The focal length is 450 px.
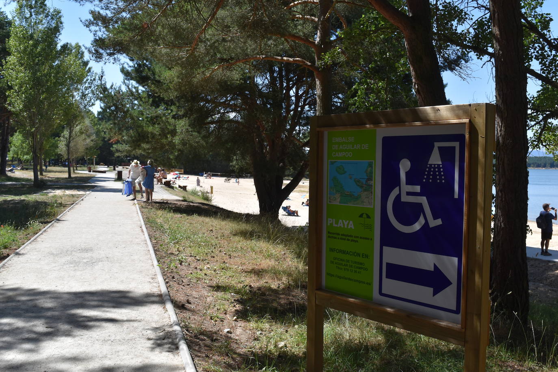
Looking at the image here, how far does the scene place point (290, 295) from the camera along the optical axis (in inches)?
267

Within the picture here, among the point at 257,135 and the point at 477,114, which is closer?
the point at 477,114

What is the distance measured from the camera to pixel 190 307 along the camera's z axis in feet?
18.9

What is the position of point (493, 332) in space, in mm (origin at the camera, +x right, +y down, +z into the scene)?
(2349, 1610, 4906)

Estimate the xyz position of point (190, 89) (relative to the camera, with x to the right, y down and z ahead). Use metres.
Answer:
(-2.79, -3.05, 14.12)

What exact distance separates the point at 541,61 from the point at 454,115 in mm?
9158

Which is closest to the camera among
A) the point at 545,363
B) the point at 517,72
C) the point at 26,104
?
the point at 545,363

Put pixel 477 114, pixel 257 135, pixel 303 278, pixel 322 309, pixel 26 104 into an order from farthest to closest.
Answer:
pixel 26 104 → pixel 257 135 → pixel 303 278 → pixel 322 309 → pixel 477 114

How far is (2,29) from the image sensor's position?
1284 inches

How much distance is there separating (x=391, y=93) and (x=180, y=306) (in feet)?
20.8

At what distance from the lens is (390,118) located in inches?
129

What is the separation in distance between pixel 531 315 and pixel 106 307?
5.86 m

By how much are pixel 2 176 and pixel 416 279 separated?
37.4 meters

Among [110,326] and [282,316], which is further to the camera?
[282,316]

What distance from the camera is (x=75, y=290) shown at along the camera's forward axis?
609 centimetres

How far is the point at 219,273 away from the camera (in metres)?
7.69

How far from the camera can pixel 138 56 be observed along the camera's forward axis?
12703 millimetres

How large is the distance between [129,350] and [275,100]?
40.5 ft

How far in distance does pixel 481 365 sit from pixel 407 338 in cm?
204

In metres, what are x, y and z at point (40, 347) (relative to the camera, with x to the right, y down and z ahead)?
(-2.27, 1.53, 4.26)

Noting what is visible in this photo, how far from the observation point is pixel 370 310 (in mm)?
3346

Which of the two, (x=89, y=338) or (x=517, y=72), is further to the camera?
(x=517, y=72)

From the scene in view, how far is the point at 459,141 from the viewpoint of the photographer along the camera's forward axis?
2939 millimetres
